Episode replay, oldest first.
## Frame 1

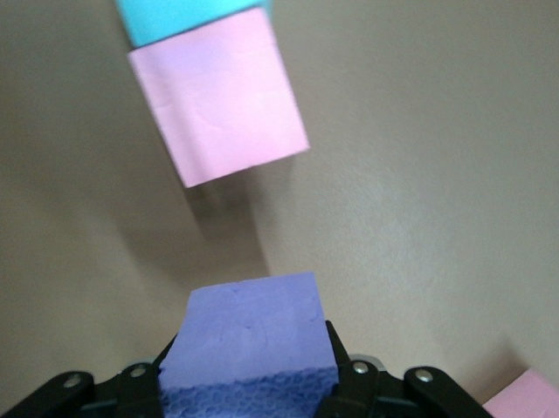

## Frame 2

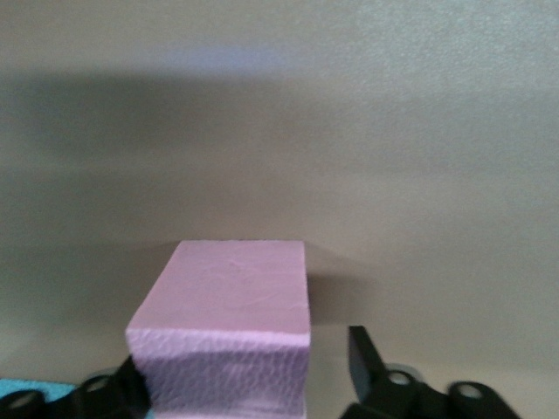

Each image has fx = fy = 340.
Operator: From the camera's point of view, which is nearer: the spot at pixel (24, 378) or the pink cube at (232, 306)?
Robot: pink cube at (232, 306)
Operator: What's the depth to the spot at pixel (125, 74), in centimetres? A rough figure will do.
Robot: 14
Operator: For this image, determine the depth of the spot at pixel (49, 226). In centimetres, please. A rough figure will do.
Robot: 16
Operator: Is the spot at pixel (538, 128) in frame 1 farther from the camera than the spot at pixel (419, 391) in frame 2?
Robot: yep
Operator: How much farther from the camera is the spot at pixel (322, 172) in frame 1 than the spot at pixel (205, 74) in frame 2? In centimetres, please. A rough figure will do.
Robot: 8
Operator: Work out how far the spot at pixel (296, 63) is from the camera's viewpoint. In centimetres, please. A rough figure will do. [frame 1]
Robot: 20
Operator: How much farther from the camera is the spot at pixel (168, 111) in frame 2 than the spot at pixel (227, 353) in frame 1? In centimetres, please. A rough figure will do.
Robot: 3
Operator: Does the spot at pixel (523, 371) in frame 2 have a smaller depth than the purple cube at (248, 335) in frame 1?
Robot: nope
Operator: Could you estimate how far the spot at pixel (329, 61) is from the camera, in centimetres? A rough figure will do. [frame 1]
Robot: 20
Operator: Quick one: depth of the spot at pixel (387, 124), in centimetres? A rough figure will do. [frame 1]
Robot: 21
